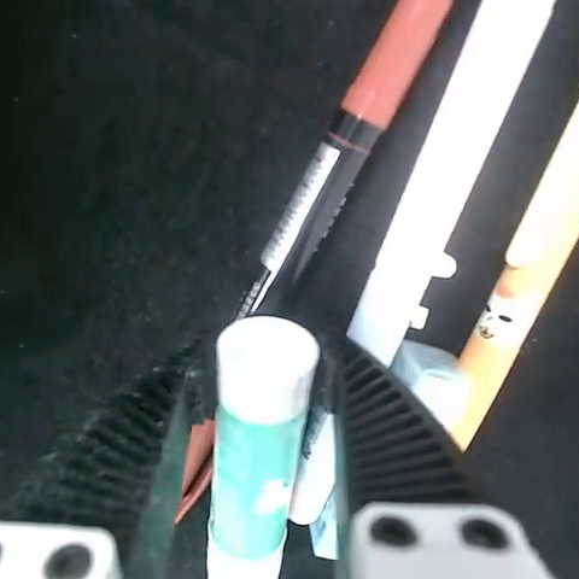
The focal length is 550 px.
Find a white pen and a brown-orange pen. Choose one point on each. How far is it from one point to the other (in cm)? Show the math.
White pen: at (450, 182), depth ≈ 11.8 cm
Brown-orange pen: at (367, 122), depth ≈ 11.5 cm
Offset across the image ≈ 2.2 cm
Depth offset = 11.8 − 11.5 = 0.3 cm
Distance = √(offset across the image² + depth offset²) = √(2.2² + 0.3²) = 2.2 cm
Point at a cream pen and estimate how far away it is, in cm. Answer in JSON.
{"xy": [557, 217], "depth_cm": 12.3}
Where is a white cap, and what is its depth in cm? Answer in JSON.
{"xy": [267, 372], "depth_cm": 11.4}
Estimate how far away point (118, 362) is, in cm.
13.9
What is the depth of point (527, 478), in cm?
15.6
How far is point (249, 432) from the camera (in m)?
0.121
